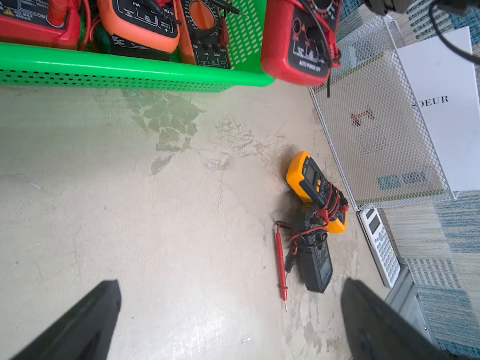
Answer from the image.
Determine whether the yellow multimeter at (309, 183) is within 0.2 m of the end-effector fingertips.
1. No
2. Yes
1
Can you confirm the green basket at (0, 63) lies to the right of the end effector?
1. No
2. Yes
1
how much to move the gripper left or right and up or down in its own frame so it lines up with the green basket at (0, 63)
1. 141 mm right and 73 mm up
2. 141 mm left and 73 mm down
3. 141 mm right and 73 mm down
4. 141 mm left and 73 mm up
4
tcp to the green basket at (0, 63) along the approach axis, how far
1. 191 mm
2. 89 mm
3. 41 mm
2
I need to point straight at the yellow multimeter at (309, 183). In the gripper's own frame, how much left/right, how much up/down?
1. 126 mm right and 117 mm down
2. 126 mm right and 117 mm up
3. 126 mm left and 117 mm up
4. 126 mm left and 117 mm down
1
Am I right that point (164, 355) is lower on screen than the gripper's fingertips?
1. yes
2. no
1
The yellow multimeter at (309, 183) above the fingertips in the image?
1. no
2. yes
2
